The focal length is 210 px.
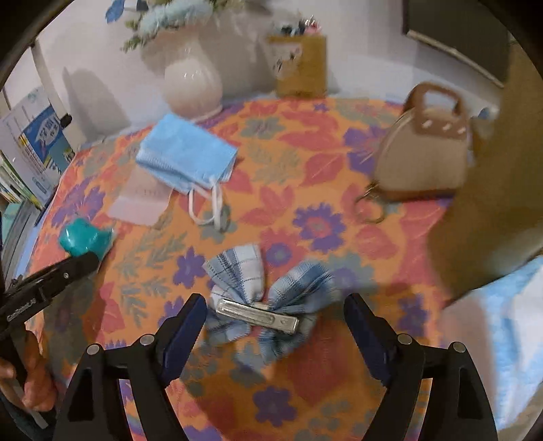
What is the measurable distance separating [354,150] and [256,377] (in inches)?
8.89

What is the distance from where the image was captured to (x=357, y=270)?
0.133 meters

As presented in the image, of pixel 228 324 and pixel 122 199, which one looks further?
pixel 122 199

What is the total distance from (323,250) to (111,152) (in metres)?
0.419

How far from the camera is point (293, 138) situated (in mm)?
221

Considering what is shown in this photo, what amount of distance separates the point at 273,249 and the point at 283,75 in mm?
293

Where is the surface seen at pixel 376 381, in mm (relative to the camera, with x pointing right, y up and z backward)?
(62, -85, -93)

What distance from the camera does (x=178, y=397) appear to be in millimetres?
97

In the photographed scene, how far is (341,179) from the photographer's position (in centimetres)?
17.9

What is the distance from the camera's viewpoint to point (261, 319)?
11.8cm

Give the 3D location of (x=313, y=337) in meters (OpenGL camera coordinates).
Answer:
(0.024, -0.059, -0.114)

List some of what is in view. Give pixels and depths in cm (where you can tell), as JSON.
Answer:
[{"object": "blue face mask", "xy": [185, 158], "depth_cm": 17.6}, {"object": "brown cylinder", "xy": [492, 204]}, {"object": "blue plaid hair bow", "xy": [265, 305], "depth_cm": 12.4}, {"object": "small tan handbag", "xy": [421, 153], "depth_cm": 12.3}]

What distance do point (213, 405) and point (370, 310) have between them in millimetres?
108

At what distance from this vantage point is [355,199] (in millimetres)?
165

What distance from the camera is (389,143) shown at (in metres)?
0.129

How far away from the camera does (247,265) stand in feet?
0.434

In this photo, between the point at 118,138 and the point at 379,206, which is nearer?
the point at 379,206

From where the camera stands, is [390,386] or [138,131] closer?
[390,386]
